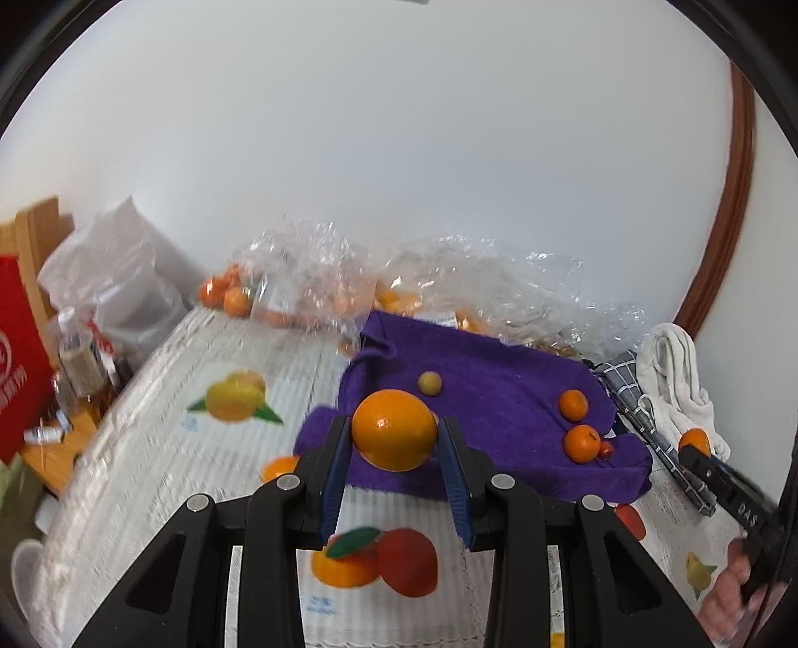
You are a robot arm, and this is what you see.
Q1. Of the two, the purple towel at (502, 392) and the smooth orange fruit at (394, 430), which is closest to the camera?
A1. smooth orange fruit

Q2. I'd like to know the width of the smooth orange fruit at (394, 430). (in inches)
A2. 1.3

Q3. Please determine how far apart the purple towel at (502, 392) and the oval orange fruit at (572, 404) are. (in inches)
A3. 3.6

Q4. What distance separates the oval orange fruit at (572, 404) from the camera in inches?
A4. 12.7

